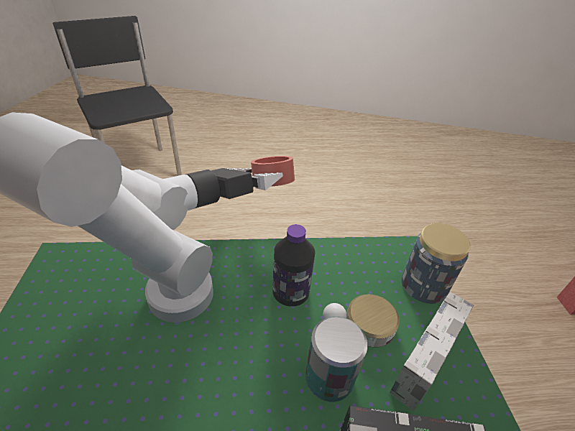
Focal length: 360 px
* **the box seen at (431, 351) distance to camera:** 49.9 centimetres
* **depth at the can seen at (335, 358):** 45.8 centimetres
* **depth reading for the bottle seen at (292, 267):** 57.7 centimetres
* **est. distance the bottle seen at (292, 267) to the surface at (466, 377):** 31.7 centimetres
